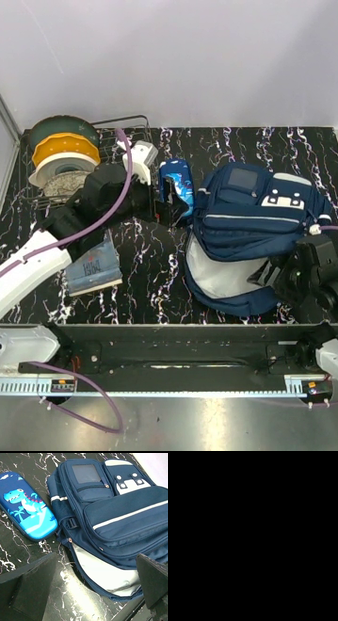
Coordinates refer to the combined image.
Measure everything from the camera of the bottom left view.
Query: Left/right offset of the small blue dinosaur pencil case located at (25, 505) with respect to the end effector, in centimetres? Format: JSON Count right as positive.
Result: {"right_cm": -19.7}
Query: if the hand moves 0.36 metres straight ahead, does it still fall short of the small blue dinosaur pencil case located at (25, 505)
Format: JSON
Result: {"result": false}
